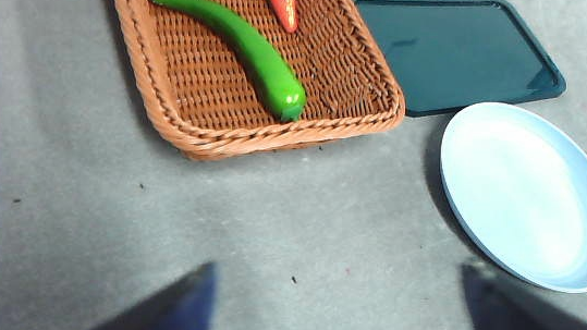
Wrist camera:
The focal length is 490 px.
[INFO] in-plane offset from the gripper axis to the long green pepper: 8.1 cm left, then 3.3 cm up
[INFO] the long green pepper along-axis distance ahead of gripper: 29.3 cm
